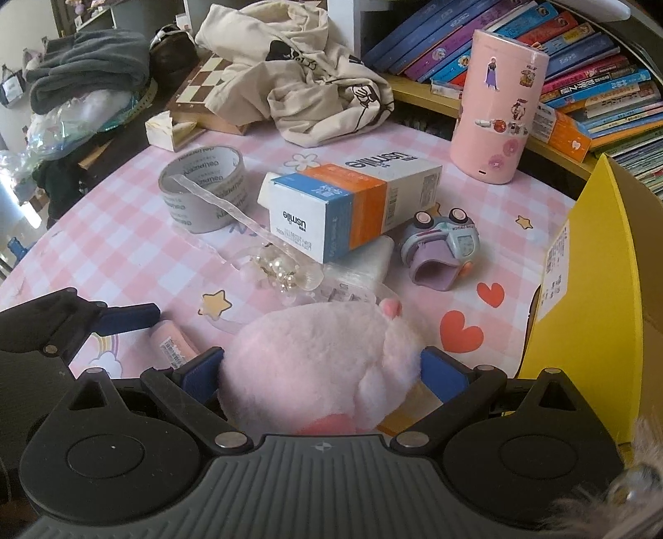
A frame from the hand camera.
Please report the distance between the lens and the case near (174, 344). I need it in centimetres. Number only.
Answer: 18.7
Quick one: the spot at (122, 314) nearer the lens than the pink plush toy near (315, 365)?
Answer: no
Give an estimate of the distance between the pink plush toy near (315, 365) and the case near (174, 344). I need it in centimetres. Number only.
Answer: 12.7
